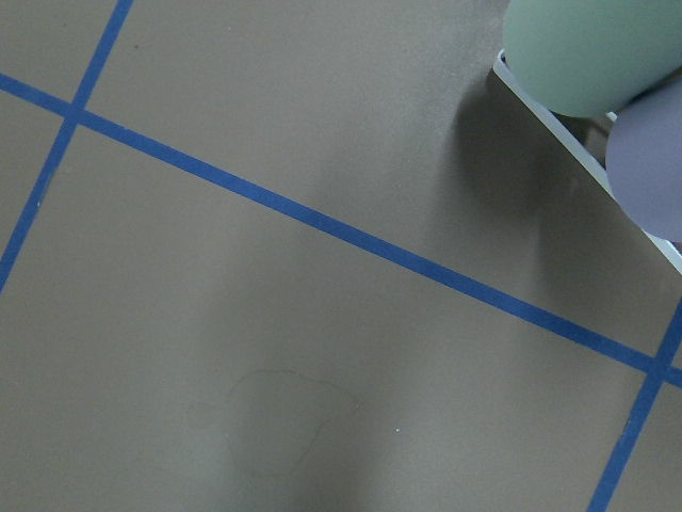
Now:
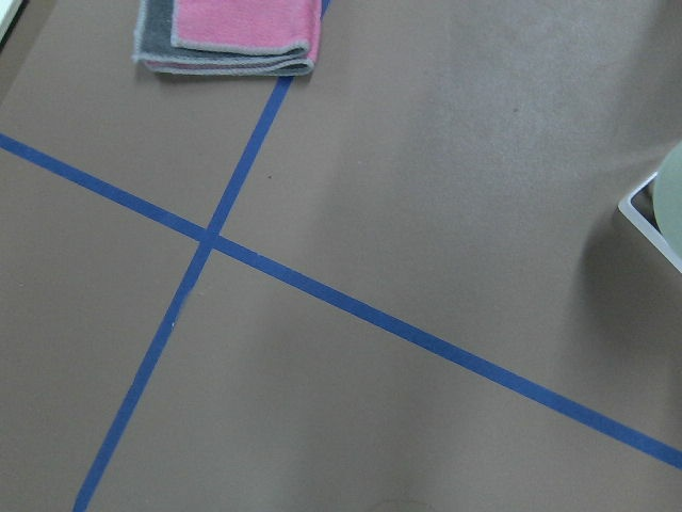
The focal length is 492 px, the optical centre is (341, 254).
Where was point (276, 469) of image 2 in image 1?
[146, 346]
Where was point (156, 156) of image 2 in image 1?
[16, 27]
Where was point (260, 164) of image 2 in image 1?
[126, 33]
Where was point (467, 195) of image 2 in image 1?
[340, 61]
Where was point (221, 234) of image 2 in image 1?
[86, 108]
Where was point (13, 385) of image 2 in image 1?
out of view
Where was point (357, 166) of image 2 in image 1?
[227, 33]
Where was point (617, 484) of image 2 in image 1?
[483, 347]
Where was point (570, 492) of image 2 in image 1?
[438, 356]
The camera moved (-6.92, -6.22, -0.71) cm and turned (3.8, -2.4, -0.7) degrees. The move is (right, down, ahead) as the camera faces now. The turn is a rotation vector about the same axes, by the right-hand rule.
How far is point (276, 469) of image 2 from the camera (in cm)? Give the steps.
Same point in image 1: (146, 346)
Lens distortion: small
Corrected for the turn = (146, 346) rotated by (-3.8, 2.4, 0.7) degrees = (166, 376)
Parallax in x = 166 - 276 = -110 px
Pixels from centre = 166 - 341 = -175 px
Depth = (focal length * move right - pixels from centre * move ahead) / parallax = (492 * (-6.92) - (-175) * (-0.71)) / (-110) = (-3404.64 - 124.25) / (-110) = -3528.89 / (-110) = 32.1 cm
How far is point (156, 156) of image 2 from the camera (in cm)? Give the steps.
Same point in image 1: (16, 27)
Lens distortion: small
Corrected for the turn = (16, 27) rotated by (-3.8, 2.4, 0.7) degrees = (56, 67)
Parallax in x = 56 - 156 = -100 px
Pixels from centre = 56 - 341 = -285 px
Depth = (focal length * move right - pixels from centre * move ahead) / parallax = (492 * (-6.92) - (-285) * (-0.71)) / (-100) = (-3404.64 - 202.35) / (-100) = -3606.99 / (-100) = 36.1 cm
